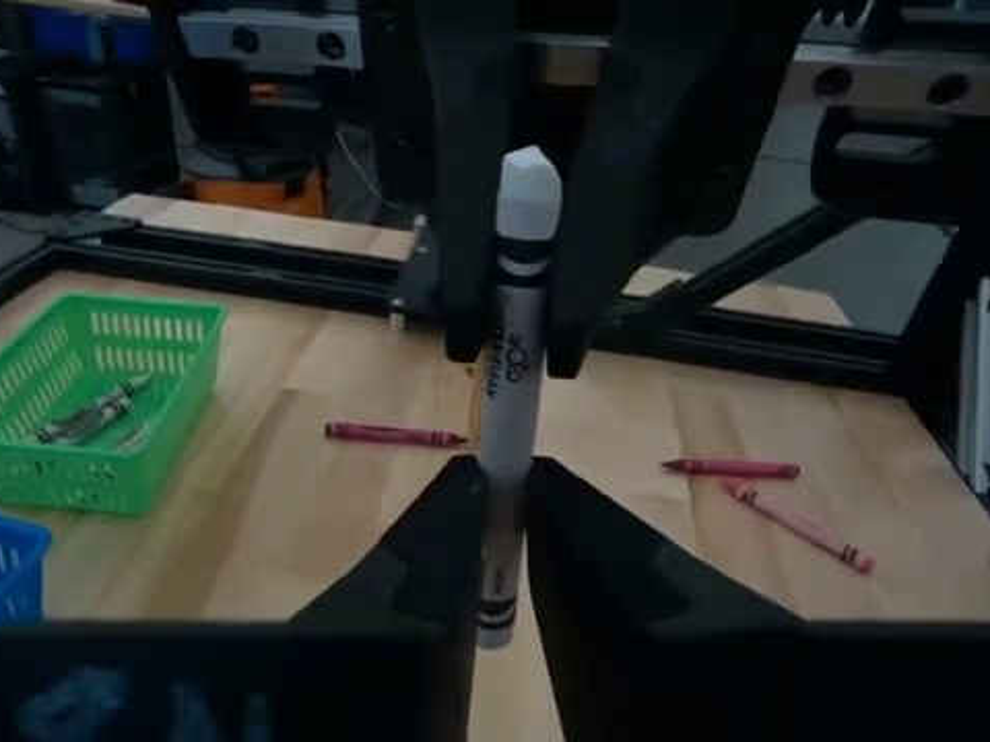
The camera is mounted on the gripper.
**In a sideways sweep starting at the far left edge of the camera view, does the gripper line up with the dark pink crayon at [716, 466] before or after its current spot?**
After.

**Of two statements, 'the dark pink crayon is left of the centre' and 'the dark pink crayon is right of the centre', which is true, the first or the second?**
The second.

